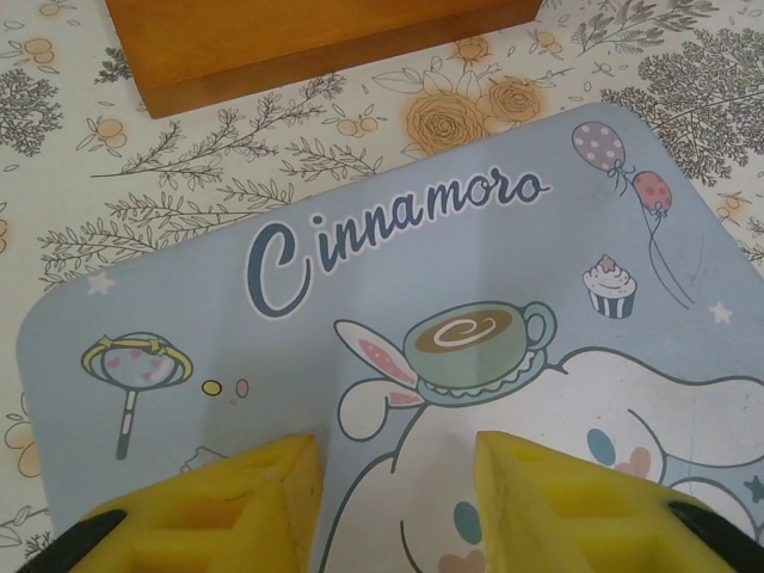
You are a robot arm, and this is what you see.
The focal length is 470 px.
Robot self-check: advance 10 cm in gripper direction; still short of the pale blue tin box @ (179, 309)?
no
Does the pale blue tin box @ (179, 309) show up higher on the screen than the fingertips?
yes
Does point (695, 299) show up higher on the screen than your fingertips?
yes
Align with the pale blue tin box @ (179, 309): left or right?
left
